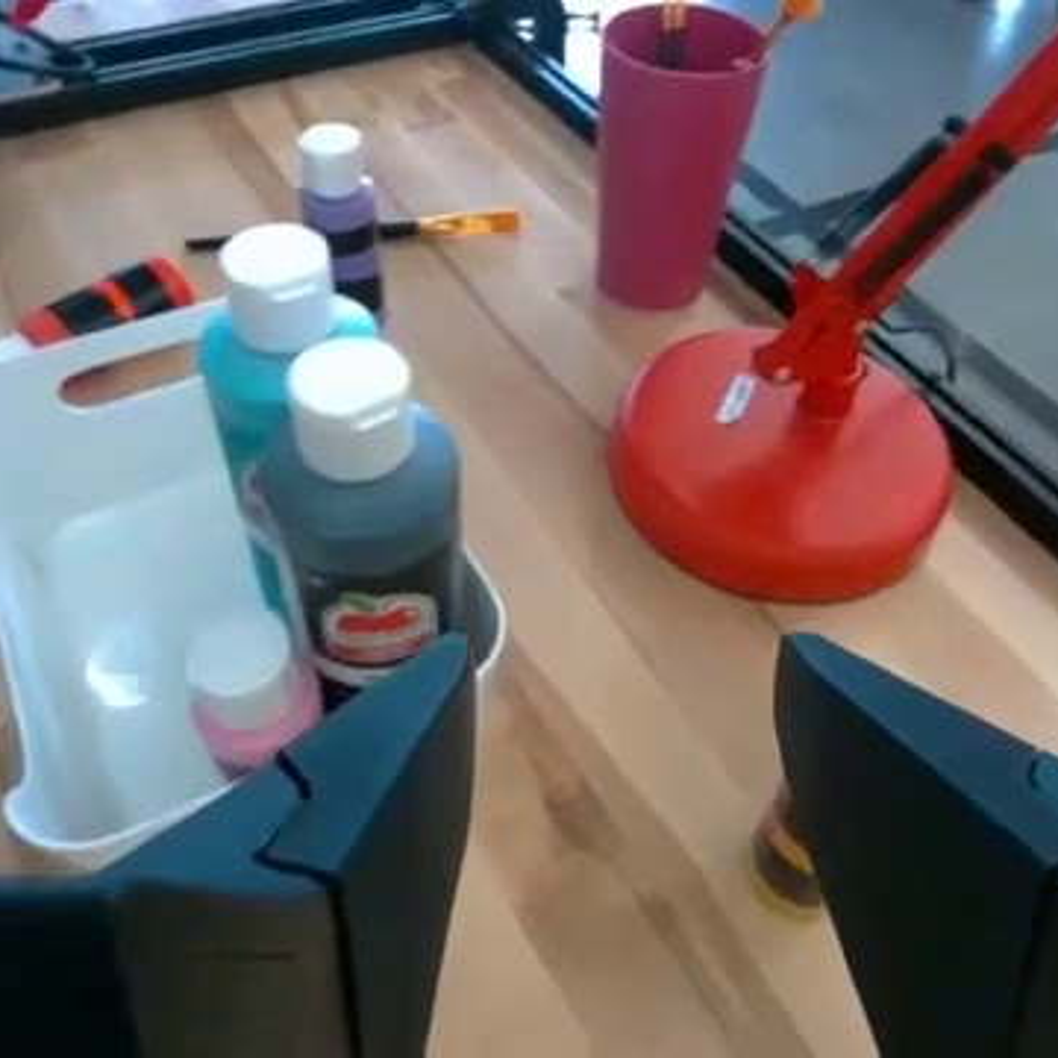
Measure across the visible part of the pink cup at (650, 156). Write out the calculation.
Real size ≈ 6.4 cm
Opposite edges: (600, 154), (737, 161)
Apparent size = √((737 − 600)² + (161 − 154)²) = 137 px
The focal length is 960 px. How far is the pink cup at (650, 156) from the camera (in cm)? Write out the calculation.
Distance = focal length × real size ÷ apparent size = 960 × 6.4 ÷ 137 = 44.8 cm
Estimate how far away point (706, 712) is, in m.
0.35
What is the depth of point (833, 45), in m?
2.72
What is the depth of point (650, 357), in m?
0.48
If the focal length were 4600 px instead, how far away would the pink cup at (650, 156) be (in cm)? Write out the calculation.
Distance = focal length × real size ÷ apparent size = 4600 × 6.4 ÷ 137 = 214.9 cm
